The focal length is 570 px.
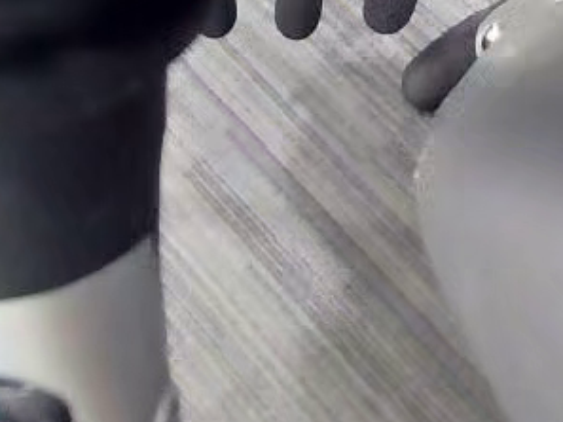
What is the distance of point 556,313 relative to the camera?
0.17 meters

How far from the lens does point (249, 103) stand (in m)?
0.63

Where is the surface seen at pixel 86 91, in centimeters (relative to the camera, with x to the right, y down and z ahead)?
(-2.0, -1.2, 5.6)

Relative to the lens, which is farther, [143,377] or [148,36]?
[143,377]

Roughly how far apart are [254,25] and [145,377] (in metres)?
0.57

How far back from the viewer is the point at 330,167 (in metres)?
0.62

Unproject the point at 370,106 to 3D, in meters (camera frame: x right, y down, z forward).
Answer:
(0.090, -0.108, 0.600)

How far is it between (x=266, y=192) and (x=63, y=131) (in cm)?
58.7

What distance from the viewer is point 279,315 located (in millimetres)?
667

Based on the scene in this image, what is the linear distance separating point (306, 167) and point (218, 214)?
0.381ft

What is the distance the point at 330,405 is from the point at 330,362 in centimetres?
4.9

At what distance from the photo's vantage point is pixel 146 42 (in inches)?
2.32

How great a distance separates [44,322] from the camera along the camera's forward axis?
71 millimetres

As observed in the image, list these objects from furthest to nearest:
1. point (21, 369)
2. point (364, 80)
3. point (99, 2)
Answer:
point (364, 80)
point (21, 369)
point (99, 2)

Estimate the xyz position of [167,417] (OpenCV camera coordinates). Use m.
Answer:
(-0.019, 0.034, 0.099)

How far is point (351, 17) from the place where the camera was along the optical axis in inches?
23.10

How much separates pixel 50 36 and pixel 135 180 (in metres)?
0.02

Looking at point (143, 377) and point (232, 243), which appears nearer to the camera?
point (143, 377)

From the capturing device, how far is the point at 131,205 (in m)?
0.07

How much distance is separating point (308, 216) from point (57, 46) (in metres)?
0.59

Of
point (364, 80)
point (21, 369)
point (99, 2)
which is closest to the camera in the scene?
point (99, 2)

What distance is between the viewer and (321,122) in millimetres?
615
